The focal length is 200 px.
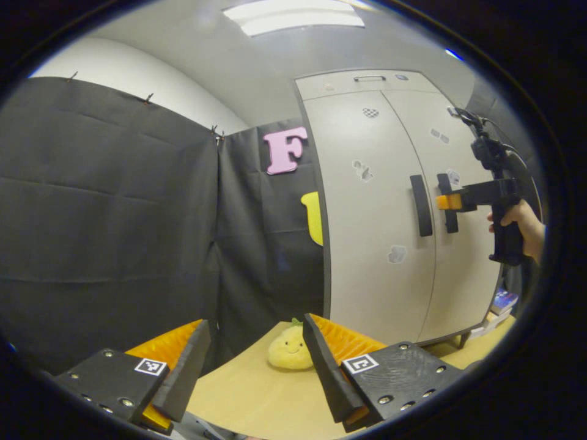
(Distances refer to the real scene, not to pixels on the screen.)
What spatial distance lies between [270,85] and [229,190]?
128.3cm

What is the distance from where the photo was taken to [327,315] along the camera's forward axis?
366 millimetres

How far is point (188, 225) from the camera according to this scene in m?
0.713

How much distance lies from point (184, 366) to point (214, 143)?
1137mm

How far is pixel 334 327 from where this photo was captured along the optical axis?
0.112 m

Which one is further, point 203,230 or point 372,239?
point 203,230

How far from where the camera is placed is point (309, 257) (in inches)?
34.11

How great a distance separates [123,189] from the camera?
43.0cm

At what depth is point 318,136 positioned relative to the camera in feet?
1.323

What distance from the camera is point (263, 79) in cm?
126.6

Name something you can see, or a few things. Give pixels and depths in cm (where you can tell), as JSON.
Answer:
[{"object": "yellow plush toy", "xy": [290, 351], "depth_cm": 43.0}, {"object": "tabletop", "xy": [254, 399]}, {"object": "shoe cabinet", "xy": [383, 201], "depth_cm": 34.9}]

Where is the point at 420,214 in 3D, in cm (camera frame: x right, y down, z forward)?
(22.9, -1.1, 29.6)

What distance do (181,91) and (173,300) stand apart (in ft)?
4.904

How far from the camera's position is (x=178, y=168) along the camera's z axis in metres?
0.687

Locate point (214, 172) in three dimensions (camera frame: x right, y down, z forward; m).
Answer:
(-0.401, -0.290, 0.932)

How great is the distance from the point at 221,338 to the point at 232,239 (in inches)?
26.35

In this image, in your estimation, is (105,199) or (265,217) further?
(265,217)
